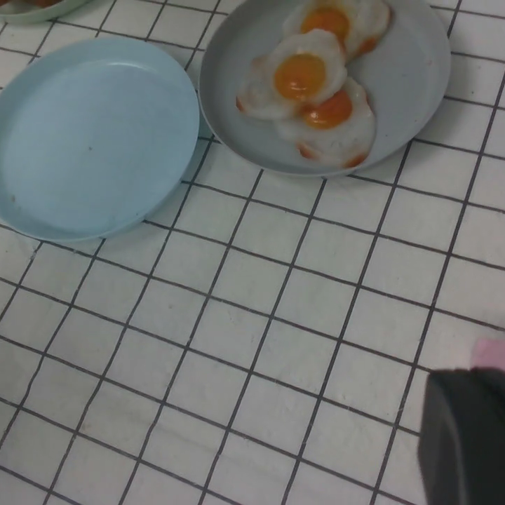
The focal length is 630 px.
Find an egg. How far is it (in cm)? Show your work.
Position in the image: (296, 76)
Endpoints: (235, 100), (343, 52)
Span in pixels = √((343 − 235)² + (100 − 52)²) = 118 px
Actual span ≈ 8.7 cm
Depth = focal length × actual span ÷ span in pixels = 630 × 8.7 ÷ 118 = 46.4 cm
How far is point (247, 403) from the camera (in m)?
0.414
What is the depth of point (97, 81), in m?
0.542
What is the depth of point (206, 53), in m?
0.509
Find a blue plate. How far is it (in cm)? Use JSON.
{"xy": [87, 139], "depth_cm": 52.2}
